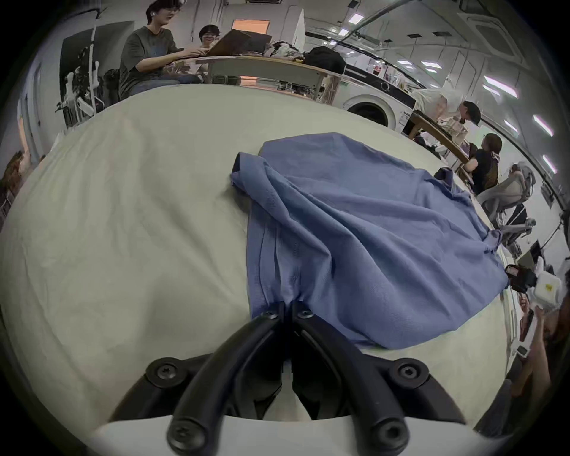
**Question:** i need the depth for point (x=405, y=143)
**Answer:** roughly 58.0 centimetres

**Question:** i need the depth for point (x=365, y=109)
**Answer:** roughly 90.0 centimetres

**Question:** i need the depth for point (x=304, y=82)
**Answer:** roughly 79.8 centimetres

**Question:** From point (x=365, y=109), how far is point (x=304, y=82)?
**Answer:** roughly 45.9 centimetres

